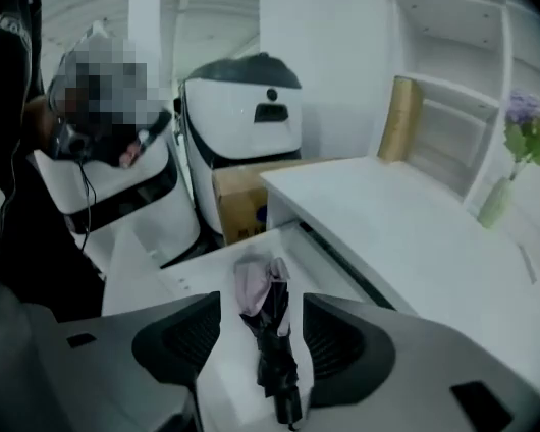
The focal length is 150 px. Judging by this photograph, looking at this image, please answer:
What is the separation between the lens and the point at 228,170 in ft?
1.506

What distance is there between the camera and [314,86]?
2.382ft

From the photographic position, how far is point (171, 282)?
0.254 metres

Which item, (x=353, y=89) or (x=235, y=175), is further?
(x=353, y=89)

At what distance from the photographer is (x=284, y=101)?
589 mm

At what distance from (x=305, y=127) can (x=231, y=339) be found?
108.5 centimetres

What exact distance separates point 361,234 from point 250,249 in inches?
8.71

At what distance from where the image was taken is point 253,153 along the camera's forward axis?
66.1 cm

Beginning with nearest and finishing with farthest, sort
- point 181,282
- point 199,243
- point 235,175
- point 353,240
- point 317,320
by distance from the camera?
point 317,320 < point 353,240 < point 181,282 < point 235,175 < point 199,243

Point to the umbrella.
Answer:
[272,347]

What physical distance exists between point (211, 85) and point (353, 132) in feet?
2.199

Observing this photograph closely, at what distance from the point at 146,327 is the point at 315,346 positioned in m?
0.090

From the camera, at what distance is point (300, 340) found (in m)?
0.211

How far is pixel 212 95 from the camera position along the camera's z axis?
1.577 feet

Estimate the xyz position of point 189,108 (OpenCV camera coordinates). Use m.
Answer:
(-0.358, -0.493, 0.558)

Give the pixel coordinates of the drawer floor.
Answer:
(226, 375)

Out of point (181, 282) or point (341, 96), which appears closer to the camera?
point (181, 282)

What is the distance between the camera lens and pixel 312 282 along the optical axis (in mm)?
315

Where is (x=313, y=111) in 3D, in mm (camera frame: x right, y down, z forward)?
(269, -622, 810)
